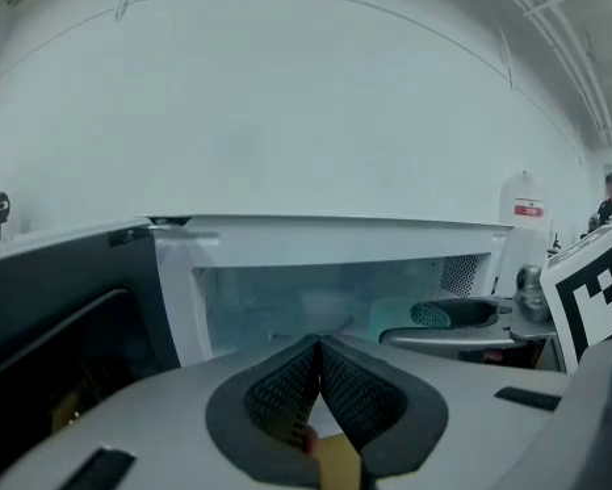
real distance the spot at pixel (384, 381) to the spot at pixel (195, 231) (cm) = 11.2
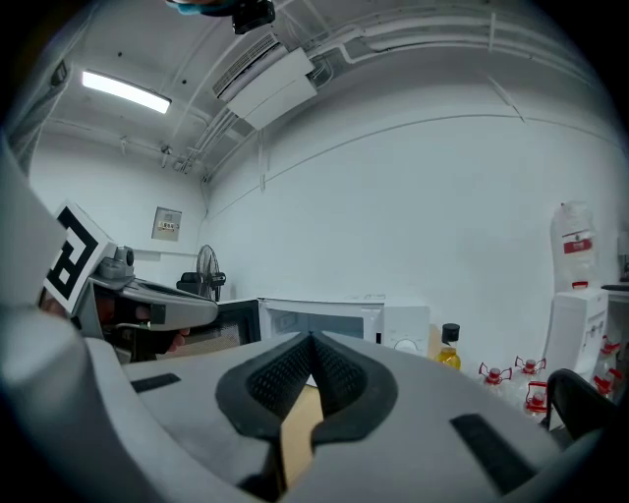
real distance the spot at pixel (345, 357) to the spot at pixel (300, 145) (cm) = 171.2
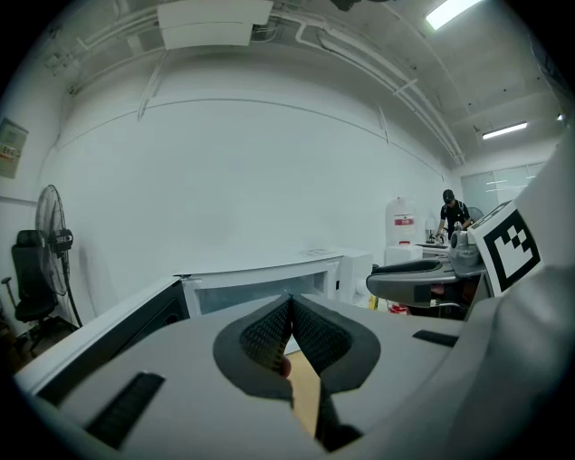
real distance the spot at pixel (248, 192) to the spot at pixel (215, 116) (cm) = 66.1
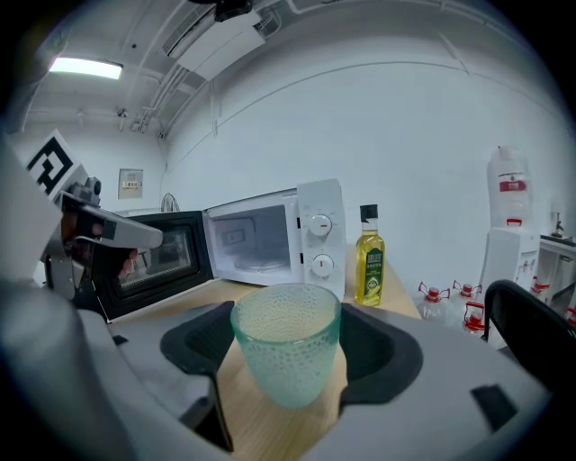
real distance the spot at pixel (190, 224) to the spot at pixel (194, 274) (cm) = 15.6
